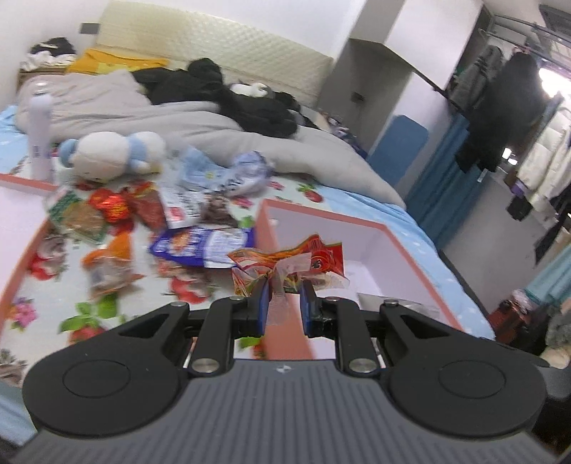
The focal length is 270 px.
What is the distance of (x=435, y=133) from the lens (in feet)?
6.711

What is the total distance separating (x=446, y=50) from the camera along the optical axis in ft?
4.852

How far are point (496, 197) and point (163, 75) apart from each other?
98.28 inches

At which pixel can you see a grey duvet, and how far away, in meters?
(285, 142), 0.880 meters

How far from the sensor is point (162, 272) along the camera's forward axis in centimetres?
40.0

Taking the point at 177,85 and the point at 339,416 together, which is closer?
the point at 339,416

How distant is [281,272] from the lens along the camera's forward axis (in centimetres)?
14.9

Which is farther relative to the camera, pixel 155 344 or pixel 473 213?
pixel 473 213

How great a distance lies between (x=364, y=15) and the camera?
155.0cm

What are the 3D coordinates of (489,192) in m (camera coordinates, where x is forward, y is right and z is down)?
(1.818, 1.759, -0.282)

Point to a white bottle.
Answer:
(41,135)

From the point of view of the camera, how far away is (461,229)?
2.080 meters

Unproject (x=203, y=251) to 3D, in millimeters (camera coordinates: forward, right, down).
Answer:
(431, -137, 44)

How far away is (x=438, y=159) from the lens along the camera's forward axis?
2172 mm

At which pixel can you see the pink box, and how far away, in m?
(390, 237), 0.575 m

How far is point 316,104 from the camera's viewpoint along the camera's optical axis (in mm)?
2041

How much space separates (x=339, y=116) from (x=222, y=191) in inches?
74.63

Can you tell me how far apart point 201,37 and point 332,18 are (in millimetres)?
1038

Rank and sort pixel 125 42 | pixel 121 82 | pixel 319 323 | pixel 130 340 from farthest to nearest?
pixel 125 42 → pixel 121 82 → pixel 319 323 → pixel 130 340

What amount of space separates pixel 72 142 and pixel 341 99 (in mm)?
2103
